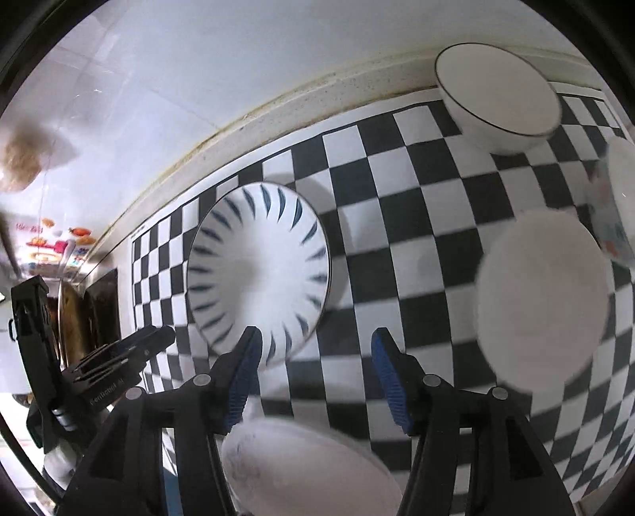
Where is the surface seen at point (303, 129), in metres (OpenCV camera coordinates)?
(-0.016, -0.169, 0.261)

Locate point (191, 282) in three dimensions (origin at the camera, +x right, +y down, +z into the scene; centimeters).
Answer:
(-16.0, 1.5, 28.6)

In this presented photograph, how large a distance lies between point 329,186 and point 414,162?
0.293 ft

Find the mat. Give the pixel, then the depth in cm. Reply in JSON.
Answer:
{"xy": [397, 199], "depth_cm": 21.3}

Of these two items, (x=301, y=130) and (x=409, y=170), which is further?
(x=301, y=130)

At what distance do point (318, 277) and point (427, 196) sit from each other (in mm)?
128

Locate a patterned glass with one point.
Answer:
[611, 222]

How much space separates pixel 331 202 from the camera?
9.40 inches

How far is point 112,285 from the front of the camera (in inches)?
19.01

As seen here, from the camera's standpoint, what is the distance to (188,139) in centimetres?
25.8

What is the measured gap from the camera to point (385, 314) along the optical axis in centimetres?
21.0

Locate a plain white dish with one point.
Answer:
[302, 464]

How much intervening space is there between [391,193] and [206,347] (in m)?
0.297

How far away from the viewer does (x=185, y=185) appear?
1.111ft

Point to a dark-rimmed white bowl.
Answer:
(500, 99)

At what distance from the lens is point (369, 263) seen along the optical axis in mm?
220

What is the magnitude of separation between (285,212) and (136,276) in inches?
14.86

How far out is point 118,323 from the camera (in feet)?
1.504

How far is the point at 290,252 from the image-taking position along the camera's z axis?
0.252m

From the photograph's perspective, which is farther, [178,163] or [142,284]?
[142,284]

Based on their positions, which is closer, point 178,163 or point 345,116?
point 345,116
